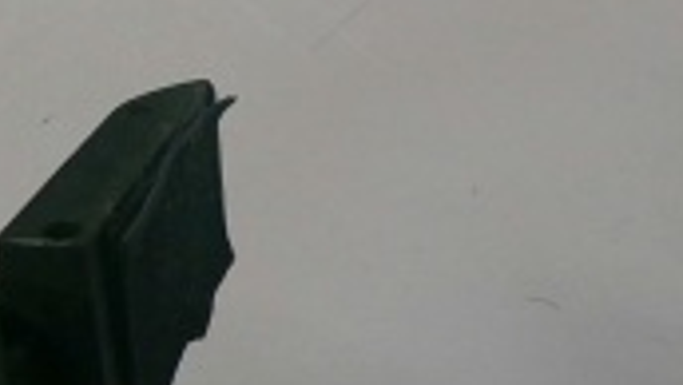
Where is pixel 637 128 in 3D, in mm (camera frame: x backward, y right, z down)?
(-217, 77, -16)

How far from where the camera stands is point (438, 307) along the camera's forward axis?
0.18m

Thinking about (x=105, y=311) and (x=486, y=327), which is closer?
(x=105, y=311)

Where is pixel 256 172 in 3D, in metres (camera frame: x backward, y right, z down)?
(-0.230, -0.022, -0.006)

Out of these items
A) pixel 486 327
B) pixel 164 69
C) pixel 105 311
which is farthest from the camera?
pixel 164 69

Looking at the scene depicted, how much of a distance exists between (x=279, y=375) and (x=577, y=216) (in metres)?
0.08

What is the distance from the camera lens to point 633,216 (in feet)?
0.64

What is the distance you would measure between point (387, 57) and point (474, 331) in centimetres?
10.9

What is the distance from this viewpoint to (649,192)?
199mm

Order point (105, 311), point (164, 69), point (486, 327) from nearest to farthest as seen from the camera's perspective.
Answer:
point (105, 311), point (486, 327), point (164, 69)

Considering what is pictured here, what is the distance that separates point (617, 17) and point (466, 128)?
0.229ft

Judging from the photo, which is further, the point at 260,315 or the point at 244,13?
the point at 244,13

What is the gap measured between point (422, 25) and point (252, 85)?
0.189 ft

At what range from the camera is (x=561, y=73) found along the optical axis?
9.44 inches

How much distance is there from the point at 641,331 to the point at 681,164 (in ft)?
0.17

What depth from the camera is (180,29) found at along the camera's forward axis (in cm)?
29.6

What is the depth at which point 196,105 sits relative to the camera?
0.310 ft

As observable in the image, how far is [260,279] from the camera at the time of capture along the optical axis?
0.655 feet

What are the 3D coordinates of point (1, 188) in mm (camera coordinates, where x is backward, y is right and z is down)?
(-242, -91, -2)

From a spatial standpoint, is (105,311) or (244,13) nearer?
(105,311)

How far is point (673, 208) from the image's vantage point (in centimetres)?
19.4

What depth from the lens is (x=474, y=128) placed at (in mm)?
228

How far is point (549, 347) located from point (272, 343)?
2.26 inches
